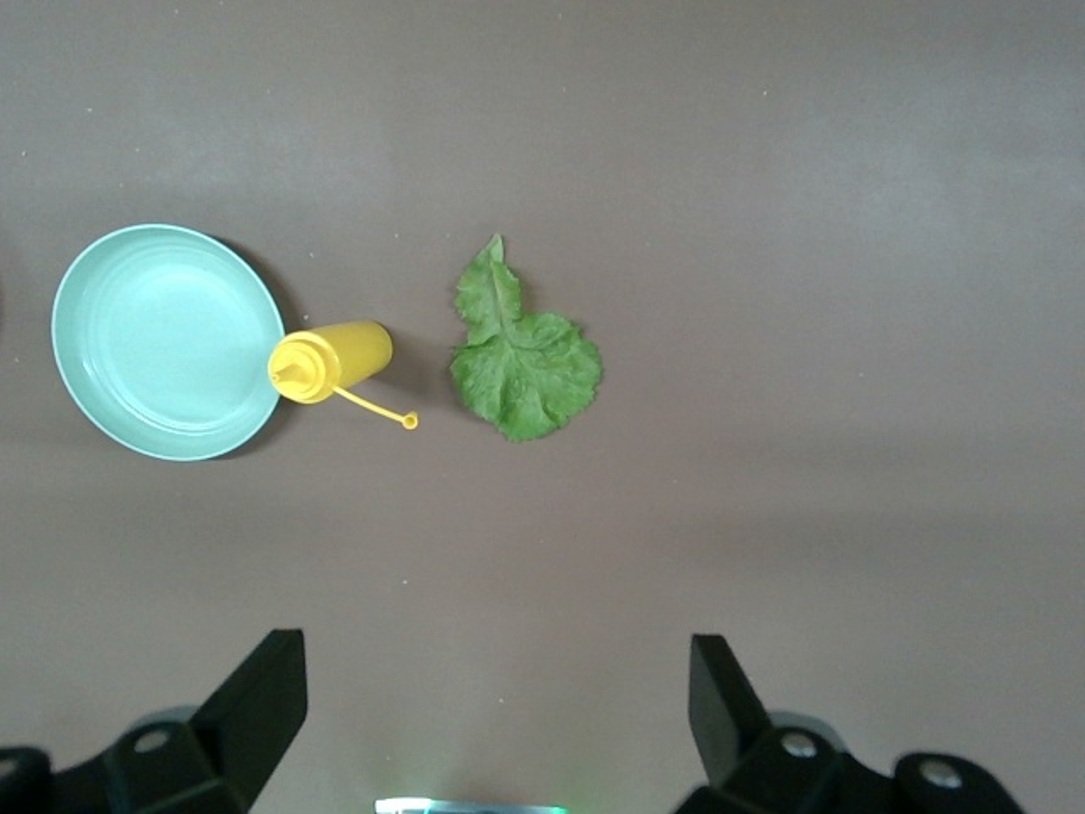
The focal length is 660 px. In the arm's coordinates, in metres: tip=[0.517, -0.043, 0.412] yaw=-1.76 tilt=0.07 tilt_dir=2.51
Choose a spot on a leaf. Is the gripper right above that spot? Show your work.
Leaf: at (526, 372)
Going straight down, the gripper lands at: (544, 393)
Gap right in the image ≈ -0.016 m
Gap up in the image ≈ 0.019 m
Image right, in the arm's axes = (cos(yaw), sin(yaw)) = (cos(-1.76), sin(-1.76)) = (-0.188, -0.982)
Image up, in the arm's axes = (-sin(yaw), cos(yaw)) = (0.982, -0.188)
Move = gap right × image right + gap up × image up = -0.016 × (-0.188, -0.982) + 0.019 × (0.982, -0.188) = (0.022, 0.012) m
Target = tip + move = (0.517, -0.043) + (0.022, 0.012) = (0.539, -0.031) m
Distance to move = √(0.022² + 0.012²) = 0.025 m
Lined up (within 0.02 m)? 0.025 ≥ 0.02, so no
